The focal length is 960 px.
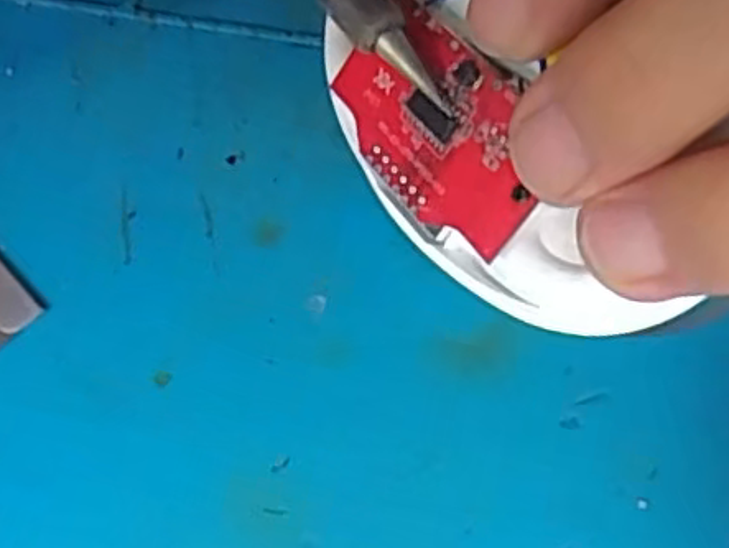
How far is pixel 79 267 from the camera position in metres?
0.164

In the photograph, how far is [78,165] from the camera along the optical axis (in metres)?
0.175

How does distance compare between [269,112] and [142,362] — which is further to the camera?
[269,112]

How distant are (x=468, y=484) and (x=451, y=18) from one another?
0.220ft

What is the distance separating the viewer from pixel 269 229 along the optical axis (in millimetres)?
163

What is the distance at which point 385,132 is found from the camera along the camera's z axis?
14.5 cm

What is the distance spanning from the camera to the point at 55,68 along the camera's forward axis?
7.38 inches

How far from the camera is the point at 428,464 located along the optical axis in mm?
141

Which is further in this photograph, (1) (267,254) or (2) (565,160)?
(1) (267,254)

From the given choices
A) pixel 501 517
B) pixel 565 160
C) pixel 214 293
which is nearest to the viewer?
pixel 565 160

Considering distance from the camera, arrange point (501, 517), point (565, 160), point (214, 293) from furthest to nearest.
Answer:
point (214, 293)
point (501, 517)
point (565, 160)

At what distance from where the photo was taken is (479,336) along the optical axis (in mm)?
148

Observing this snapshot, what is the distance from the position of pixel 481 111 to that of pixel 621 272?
3.2 cm

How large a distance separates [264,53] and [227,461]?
80mm

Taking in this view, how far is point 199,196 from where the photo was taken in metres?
0.169

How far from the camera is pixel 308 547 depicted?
13.8 cm

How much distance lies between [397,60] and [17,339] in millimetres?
76

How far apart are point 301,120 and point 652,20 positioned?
0.287 ft

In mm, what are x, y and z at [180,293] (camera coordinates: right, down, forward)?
(-30, 3, 160)

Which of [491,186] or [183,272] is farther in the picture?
[183,272]

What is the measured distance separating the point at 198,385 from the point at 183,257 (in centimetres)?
2.3

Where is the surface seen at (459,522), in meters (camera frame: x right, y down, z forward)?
(0.013, 0.034, 0.137)

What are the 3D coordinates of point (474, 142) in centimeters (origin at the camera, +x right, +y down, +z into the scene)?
(1.5, -1.8, 13.3)
